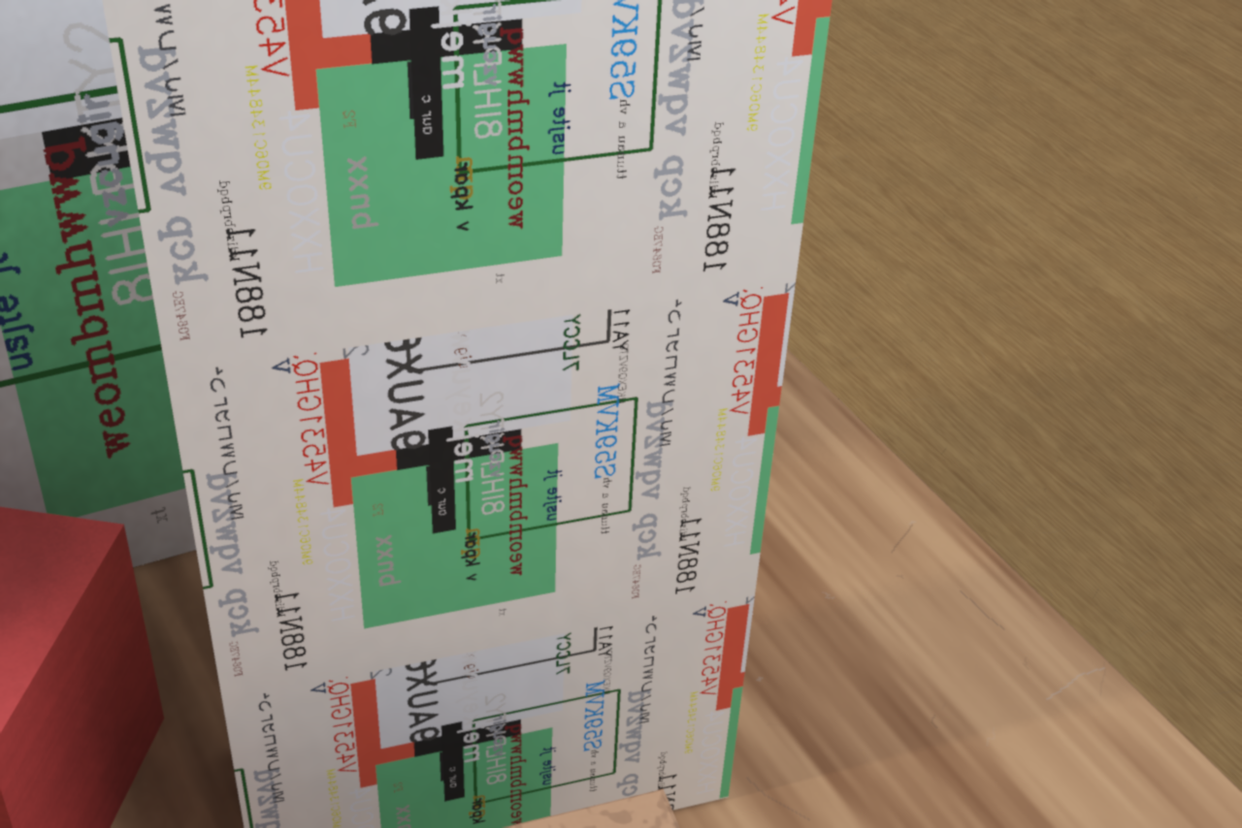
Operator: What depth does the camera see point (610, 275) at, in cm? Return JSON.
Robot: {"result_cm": 21.7}
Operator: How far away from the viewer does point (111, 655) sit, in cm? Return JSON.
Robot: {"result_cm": 28.0}
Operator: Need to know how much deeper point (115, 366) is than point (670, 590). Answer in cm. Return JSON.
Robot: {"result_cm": 5.0}
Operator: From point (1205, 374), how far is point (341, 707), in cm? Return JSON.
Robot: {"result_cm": 188.3}
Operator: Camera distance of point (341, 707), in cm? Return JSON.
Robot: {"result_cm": 25.3}
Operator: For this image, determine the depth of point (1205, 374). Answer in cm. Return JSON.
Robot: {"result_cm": 197.5}
